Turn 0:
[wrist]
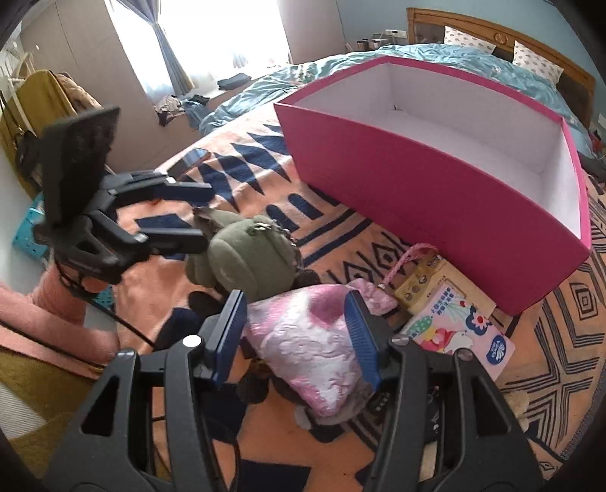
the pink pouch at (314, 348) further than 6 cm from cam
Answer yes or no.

yes

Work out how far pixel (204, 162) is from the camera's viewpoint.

37.6 cm

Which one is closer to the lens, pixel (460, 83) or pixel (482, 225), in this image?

pixel (482, 225)

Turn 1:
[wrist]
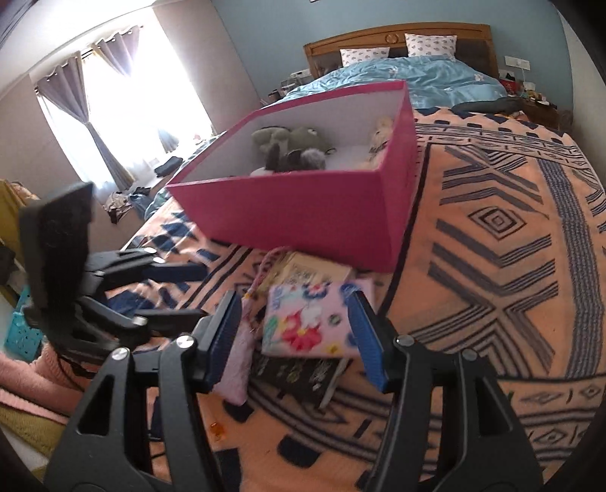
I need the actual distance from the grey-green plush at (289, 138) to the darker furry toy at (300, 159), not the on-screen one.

10.6 cm

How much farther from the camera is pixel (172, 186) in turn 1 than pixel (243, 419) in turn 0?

13.0 cm

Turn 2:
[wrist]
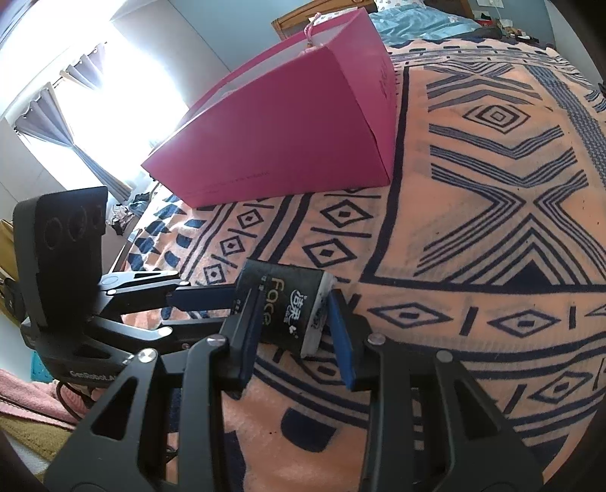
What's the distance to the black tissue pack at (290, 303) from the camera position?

12.1 cm

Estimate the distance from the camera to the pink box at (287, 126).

14.0 cm

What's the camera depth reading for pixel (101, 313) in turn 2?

11.0 cm

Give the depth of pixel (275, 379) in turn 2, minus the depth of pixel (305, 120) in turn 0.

-6.8 cm

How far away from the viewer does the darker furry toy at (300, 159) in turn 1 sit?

27.7 cm

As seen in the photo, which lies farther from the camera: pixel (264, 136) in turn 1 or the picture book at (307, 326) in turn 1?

pixel (264, 136) in turn 1

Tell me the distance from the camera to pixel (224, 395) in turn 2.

13.1 cm

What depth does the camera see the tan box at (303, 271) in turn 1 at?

20.3 cm

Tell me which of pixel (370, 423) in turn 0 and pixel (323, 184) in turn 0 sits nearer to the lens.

pixel (370, 423) in turn 0

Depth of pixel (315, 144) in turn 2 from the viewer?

14.8 cm

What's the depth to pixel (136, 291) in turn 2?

14.6 cm

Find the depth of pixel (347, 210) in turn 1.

15.8 cm

